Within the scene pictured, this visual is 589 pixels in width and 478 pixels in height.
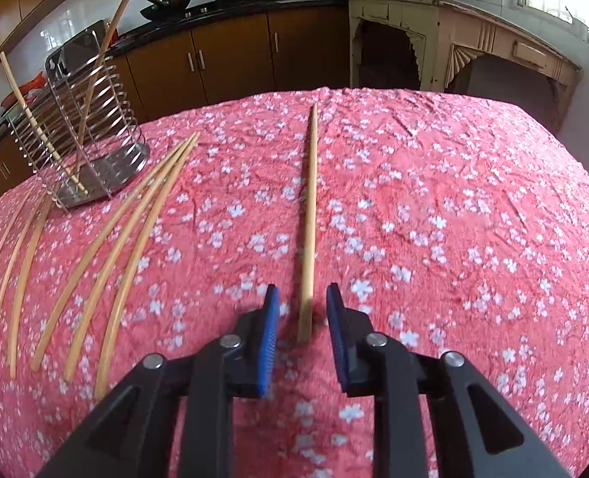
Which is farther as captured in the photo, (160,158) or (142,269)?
(160,158)

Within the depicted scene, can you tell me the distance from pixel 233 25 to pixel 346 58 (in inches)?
23.98

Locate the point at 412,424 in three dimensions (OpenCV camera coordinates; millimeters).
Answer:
(26, 42, 42)

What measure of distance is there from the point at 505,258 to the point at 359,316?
0.426 ft

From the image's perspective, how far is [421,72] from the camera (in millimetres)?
524

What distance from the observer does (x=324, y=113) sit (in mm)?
264

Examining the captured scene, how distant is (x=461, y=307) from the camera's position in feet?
0.394

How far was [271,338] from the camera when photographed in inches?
3.36

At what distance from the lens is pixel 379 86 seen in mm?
843

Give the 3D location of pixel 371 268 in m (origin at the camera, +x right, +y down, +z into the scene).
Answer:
(0.044, 0.017, 0.143)

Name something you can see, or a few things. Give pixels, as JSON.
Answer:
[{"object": "wire holder", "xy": [82, 123]}]

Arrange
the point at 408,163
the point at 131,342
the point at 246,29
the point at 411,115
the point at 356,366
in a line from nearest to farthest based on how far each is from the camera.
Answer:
the point at 356,366 → the point at 131,342 → the point at 408,163 → the point at 411,115 → the point at 246,29

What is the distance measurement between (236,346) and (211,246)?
99 mm

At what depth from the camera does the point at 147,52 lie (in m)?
0.879

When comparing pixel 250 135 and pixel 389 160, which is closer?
pixel 389 160

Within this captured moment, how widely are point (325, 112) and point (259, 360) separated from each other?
0.270 meters

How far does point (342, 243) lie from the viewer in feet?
0.510

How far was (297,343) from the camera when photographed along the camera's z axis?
0.121m
